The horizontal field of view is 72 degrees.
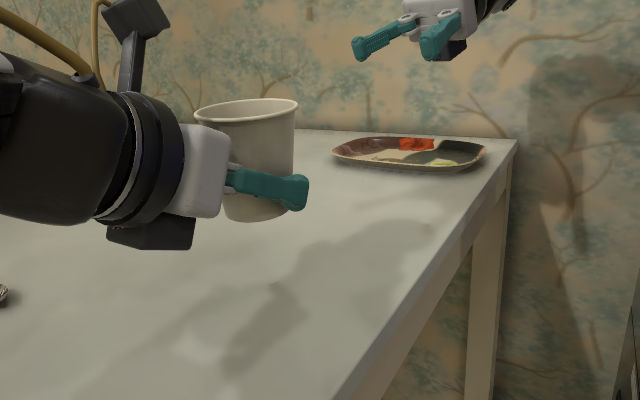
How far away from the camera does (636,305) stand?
0.63m

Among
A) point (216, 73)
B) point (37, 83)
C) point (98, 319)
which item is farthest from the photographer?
point (216, 73)

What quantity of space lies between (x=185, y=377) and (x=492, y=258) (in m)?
0.66

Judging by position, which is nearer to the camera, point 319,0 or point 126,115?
point 126,115

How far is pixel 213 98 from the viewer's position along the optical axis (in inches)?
43.36

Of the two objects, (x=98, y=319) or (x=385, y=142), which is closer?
(x=98, y=319)

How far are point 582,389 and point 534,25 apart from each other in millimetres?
687

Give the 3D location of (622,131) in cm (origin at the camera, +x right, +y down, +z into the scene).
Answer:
(47.1, -10.7, 68.2)

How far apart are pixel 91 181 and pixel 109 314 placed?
0.19 metres

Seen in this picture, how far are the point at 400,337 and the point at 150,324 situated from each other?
0.19m

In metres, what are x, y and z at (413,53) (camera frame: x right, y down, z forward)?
(0.173, -0.271, 0.808)

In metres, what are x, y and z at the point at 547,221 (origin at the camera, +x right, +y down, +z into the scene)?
(0.407, 0.038, 0.783)

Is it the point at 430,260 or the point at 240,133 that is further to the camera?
the point at 430,260

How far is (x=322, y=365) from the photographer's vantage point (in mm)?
266

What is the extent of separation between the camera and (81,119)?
175 mm

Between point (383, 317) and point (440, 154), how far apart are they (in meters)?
0.44

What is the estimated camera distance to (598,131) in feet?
2.29

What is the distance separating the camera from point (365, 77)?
0.87 metres

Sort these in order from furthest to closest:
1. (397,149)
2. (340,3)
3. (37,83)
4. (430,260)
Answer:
(340,3), (397,149), (430,260), (37,83)

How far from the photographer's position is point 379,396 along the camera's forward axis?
32.1cm

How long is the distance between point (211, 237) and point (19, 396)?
0.22 meters

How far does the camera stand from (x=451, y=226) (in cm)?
44.2

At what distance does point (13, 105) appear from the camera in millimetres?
160
